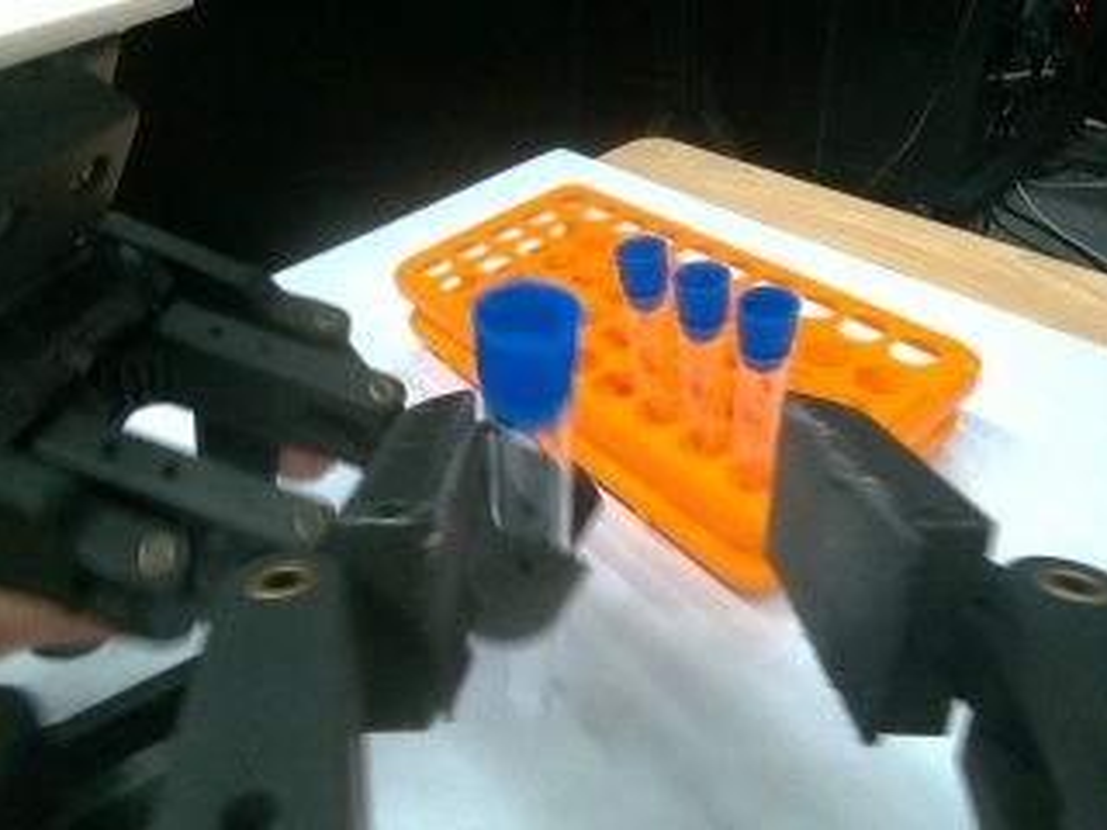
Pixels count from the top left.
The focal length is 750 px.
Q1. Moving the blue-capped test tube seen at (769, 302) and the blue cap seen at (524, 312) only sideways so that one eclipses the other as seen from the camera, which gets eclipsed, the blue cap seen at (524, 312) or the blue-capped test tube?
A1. The blue-capped test tube

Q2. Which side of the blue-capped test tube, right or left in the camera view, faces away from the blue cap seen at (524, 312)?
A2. Right

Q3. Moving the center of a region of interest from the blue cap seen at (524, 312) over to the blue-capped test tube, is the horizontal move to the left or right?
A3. Right

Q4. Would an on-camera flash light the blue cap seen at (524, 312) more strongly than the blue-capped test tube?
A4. Yes

